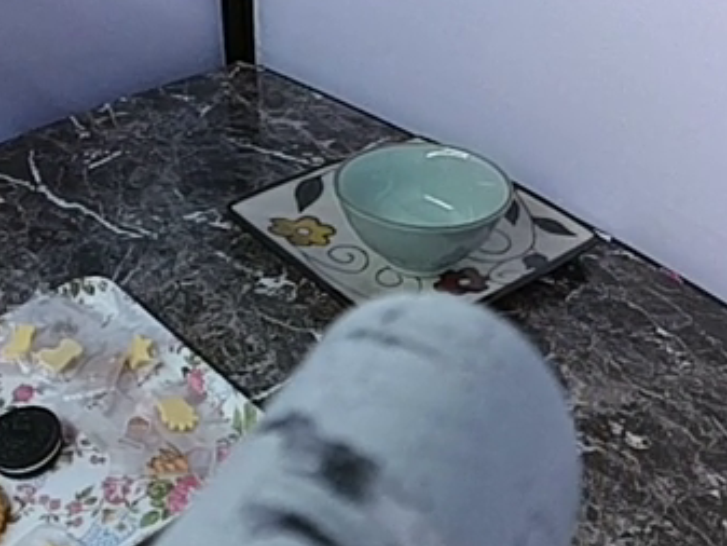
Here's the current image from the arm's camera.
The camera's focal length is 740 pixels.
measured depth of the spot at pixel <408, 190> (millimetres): 532
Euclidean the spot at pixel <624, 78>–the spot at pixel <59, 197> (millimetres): 486
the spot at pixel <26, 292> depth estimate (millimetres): 504
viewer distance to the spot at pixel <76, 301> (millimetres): 486
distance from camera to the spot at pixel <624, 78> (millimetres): 550
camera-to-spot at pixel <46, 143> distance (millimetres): 706
